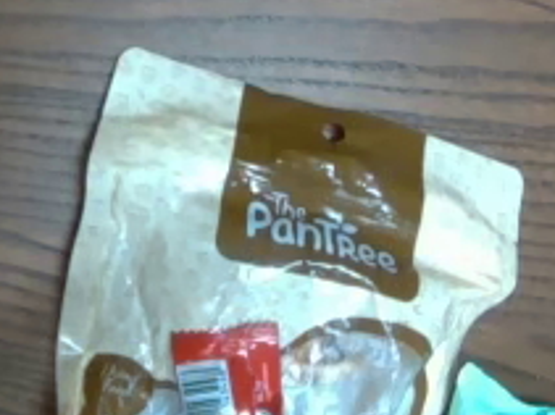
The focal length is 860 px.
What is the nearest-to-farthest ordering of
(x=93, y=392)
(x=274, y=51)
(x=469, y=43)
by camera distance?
(x=93, y=392)
(x=274, y=51)
(x=469, y=43)

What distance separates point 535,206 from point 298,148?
10.1 centimetres

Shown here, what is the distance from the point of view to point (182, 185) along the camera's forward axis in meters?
0.27

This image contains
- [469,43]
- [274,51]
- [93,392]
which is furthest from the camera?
[469,43]

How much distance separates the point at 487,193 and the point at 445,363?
2.49 inches

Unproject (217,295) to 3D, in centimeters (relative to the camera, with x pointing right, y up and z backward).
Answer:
(-1.9, -2.7, -26.7)

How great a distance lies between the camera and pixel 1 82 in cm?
27.1

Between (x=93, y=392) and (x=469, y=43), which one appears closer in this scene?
(x=93, y=392)

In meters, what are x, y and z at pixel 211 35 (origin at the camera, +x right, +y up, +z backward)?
(-0.023, 0.059, -0.289)

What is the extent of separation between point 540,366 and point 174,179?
160mm

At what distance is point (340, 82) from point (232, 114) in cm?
4.4

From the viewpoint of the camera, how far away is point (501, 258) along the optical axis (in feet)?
1.01

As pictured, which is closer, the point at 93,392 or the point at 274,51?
the point at 93,392

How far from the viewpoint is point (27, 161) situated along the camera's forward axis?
274 millimetres

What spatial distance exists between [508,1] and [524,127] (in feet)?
0.16

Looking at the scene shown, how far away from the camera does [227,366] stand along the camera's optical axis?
268mm

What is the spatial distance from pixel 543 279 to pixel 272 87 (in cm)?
12.7

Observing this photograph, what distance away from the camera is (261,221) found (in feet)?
0.89

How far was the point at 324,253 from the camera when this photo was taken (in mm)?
275

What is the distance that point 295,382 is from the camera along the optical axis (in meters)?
0.28

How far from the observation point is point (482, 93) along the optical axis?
1.047 feet

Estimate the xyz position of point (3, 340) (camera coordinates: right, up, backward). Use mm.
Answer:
(-89, -43, -275)
